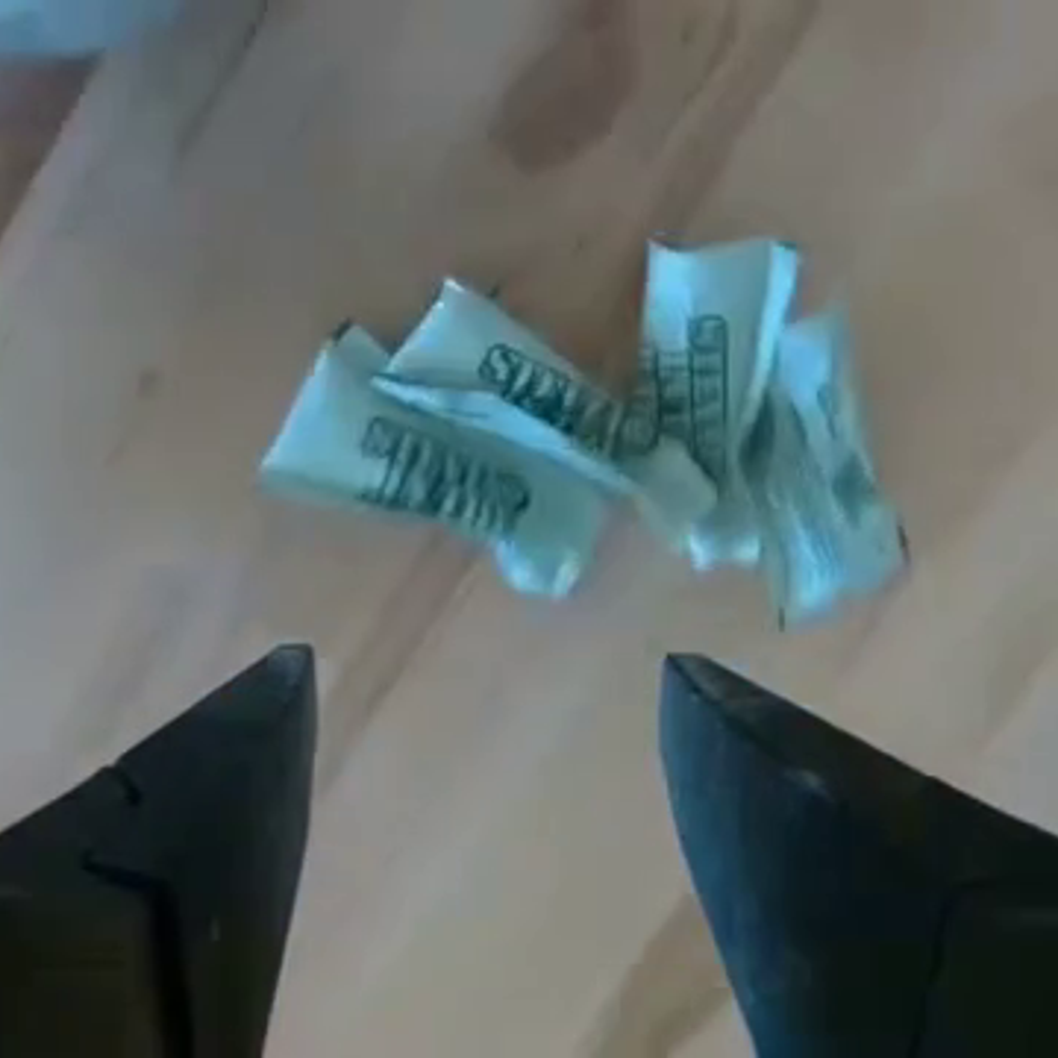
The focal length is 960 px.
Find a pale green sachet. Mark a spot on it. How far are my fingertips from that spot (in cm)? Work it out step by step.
Where the fingertips would meet: at (504, 706), depth ≈ 11.0 cm
Pale green sachet: at (365, 454), depth ≈ 17.0 cm
Ahead = object depth − fingertip depth = 17.0 − 11.0 = 6.0 cm
Right of the fingertips ≈ -1.9 cm
Down from the fingertips ≈ -3.4 cm
Straight-line distance = √(ahead² + right² + down²) = √(6.0² + (-1.9)² + (-3.4)²) = 7.2 cm
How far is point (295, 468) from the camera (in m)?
0.17
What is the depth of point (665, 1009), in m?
0.22
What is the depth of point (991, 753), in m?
0.21
